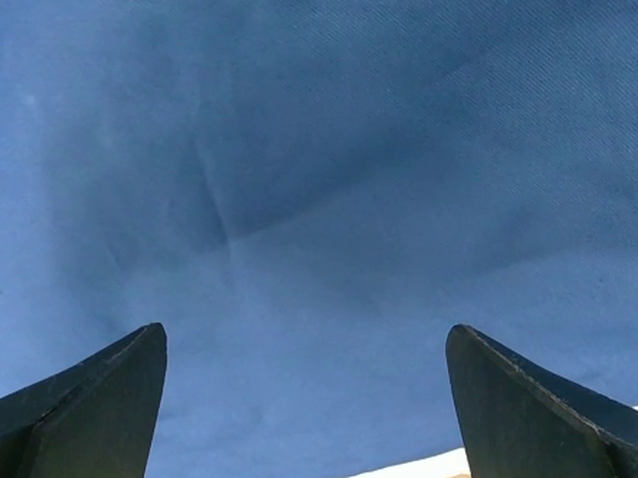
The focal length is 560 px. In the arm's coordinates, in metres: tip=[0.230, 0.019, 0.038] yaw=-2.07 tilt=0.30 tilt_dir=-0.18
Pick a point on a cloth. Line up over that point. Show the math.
Cloth: pixel (271, 134)
Where the gripper would land: (314, 283)
Error right in the picture ≈ -0.011 m
Error up in the picture ≈ 0.047 m
Picture right, in the arm's axes = (cos(yaw), sin(yaw)) = (cos(-2.07), sin(-2.07)) = (-0.479, -0.878)
Picture up, in the arm's axes = (-sin(yaw), cos(yaw)) = (0.878, -0.479)
Move = error right · picture right + error up · picture up = -0.011 · (-0.479, -0.878) + 0.047 · (0.878, -0.479) = (0.047, -0.013) m
New position = tip + move = (0.230, 0.019) + (0.047, -0.013) = (0.277, 0.006) m
Distance to move = √(0.047² + (-0.013)²) = 0.049 m
Lined up before moving (within 0.02 m)? 0.049 ≥ 0.02, so no
